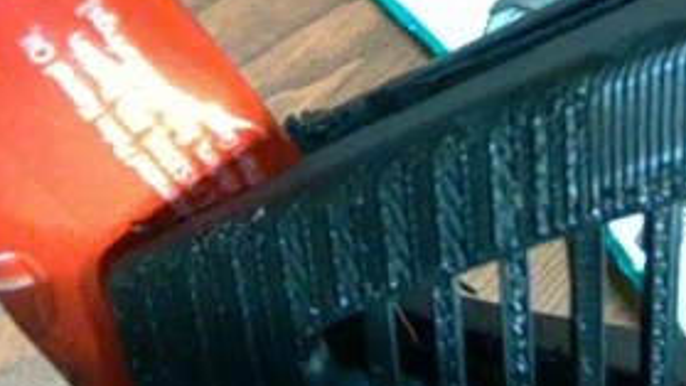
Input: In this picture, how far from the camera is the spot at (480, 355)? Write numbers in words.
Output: Six centimetres
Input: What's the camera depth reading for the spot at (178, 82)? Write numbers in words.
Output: Six centimetres
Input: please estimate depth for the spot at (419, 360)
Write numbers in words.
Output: Six centimetres
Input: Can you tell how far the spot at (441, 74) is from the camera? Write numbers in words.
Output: Six centimetres
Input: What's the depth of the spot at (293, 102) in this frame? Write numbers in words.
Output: Thirty-two centimetres
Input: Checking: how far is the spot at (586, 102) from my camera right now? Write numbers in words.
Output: Five centimetres
